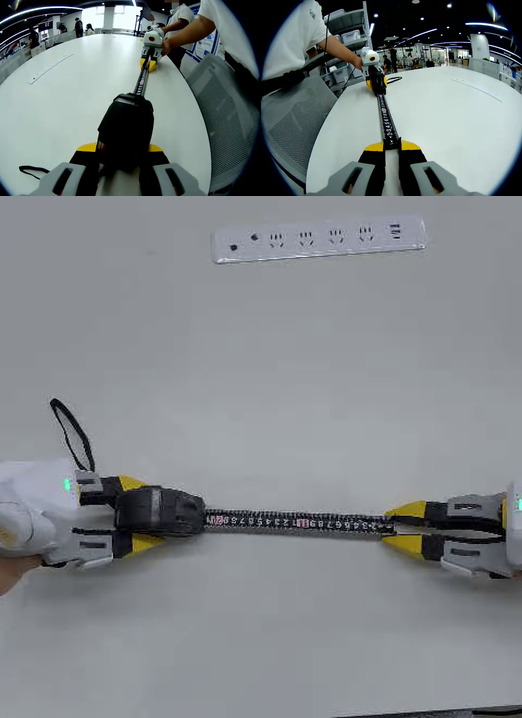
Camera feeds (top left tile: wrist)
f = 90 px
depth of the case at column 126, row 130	79 millimeters.
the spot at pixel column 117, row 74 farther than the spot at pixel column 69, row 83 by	67 millimeters.
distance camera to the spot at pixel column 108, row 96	202 millimeters.
